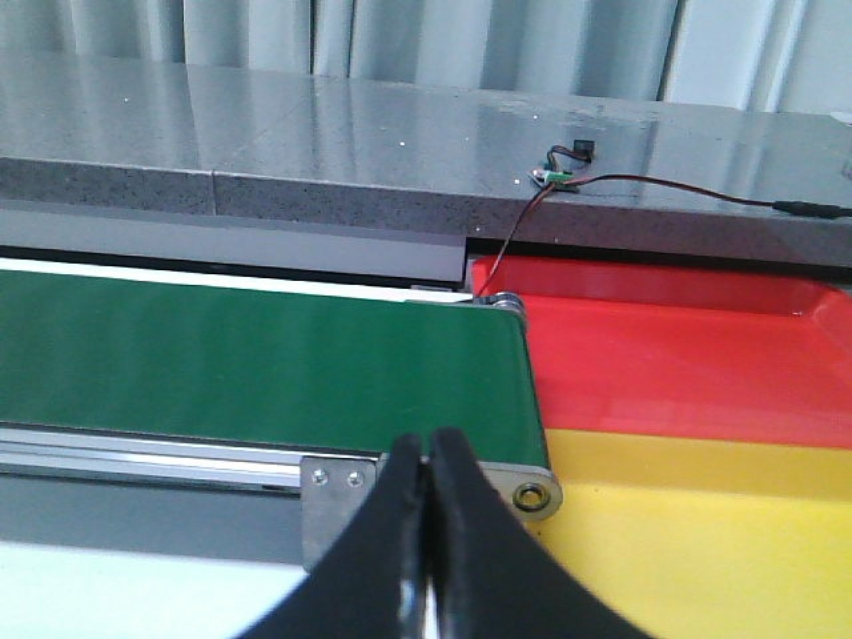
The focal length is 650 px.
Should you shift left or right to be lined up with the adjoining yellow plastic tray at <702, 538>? Hmm, right.
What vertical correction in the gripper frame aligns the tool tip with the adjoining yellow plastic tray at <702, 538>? It's 0.165 meters down.
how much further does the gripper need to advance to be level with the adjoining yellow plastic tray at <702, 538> Estimated 0.184 meters.
